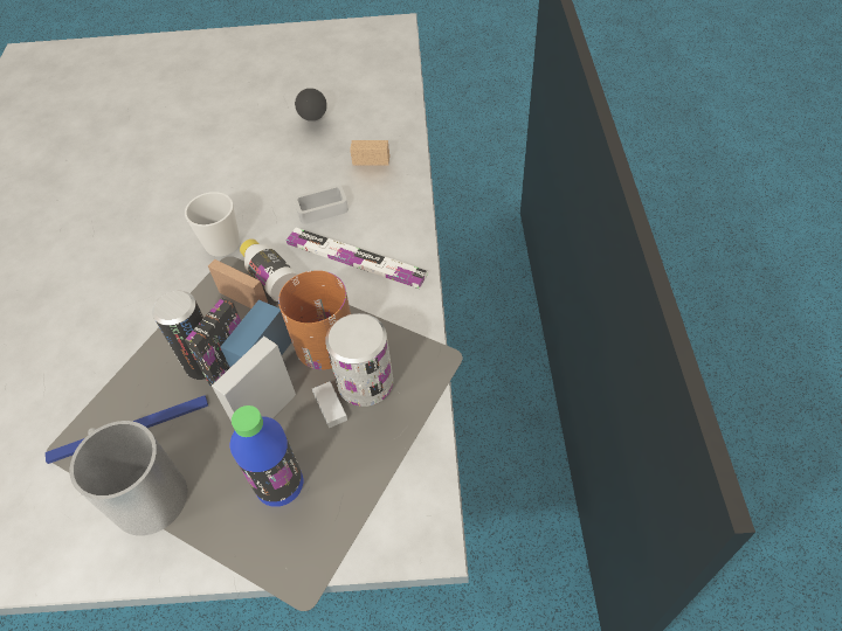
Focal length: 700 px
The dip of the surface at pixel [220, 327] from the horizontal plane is 89 degrees.
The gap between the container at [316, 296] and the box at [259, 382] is 4 centimetres.
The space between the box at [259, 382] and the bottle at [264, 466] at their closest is 4 centimetres.
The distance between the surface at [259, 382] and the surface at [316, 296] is 16 centimetres.
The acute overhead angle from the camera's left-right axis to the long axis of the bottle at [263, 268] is 51 degrees.
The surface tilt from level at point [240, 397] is 90 degrees.
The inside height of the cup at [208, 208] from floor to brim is 7 centimetres.
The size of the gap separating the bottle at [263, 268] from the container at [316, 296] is 6 centimetres.
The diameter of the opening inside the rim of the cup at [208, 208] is 7 centimetres.
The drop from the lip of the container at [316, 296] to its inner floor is 10 centimetres.
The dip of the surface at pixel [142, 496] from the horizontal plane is 90 degrees.
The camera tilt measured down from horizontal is 53 degrees.
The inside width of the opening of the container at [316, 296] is 8 centimetres.
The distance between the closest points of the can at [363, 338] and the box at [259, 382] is 6 centimetres.
